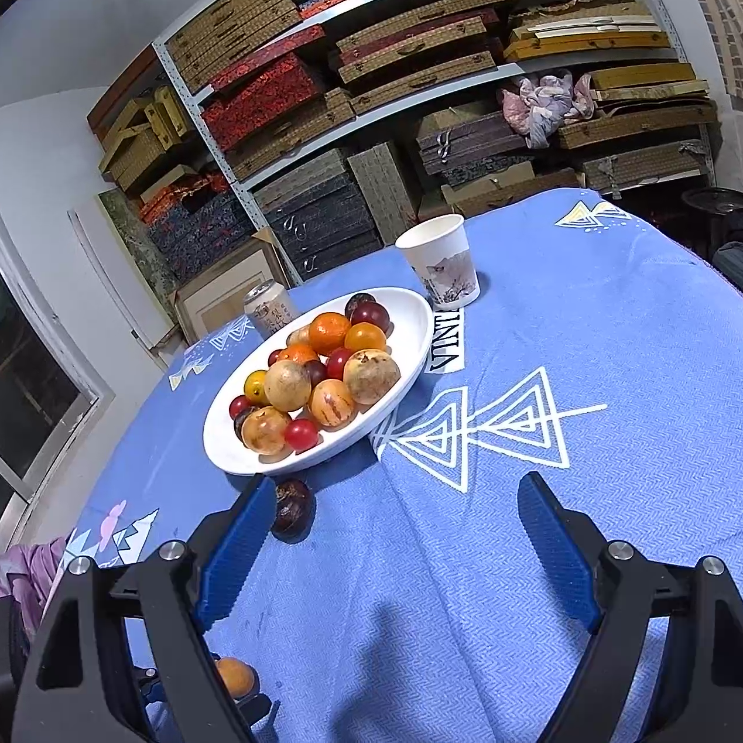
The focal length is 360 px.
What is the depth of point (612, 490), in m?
0.16
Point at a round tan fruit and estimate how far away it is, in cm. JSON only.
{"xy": [372, 371], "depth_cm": 26.4}
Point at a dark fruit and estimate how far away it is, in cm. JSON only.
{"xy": [362, 297], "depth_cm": 39.3}
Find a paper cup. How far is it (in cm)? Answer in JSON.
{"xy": [433, 247], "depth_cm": 31.7}
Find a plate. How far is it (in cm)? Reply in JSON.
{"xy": [411, 313], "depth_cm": 34.9}
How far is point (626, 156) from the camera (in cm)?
87.8
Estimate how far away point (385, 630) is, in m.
0.15
